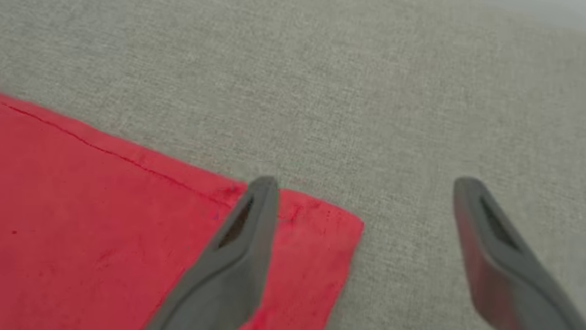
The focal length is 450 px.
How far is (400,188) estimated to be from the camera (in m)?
0.225

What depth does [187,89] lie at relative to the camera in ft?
0.810

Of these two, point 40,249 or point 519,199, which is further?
point 519,199

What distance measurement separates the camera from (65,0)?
0.275 m

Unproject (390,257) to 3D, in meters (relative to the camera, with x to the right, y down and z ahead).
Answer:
(0.047, 0.044, 0.209)

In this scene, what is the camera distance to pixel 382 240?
212 mm

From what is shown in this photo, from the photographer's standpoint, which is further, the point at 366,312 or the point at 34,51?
the point at 34,51

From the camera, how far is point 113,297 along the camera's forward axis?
195 millimetres

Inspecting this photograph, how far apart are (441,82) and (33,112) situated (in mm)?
219

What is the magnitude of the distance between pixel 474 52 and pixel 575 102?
7.4 centimetres

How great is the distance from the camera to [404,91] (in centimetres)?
25.5

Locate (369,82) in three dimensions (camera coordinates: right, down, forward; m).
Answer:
(0.045, -0.049, 0.257)

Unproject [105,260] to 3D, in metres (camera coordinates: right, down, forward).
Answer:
(-0.079, 0.041, 0.202)

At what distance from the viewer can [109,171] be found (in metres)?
0.220

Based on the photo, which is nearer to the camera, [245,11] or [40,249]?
[40,249]

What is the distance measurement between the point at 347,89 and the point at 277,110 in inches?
1.70

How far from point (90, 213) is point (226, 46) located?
0.117 m

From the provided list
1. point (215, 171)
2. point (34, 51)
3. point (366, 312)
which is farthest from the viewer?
point (34, 51)

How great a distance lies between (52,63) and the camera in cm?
25.1

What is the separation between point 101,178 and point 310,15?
6.12 inches

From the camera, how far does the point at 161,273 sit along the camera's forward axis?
0.651ft

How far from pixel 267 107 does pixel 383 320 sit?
0.125 meters

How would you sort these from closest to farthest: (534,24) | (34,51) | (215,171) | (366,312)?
(366,312)
(215,171)
(34,51)
(534,24)
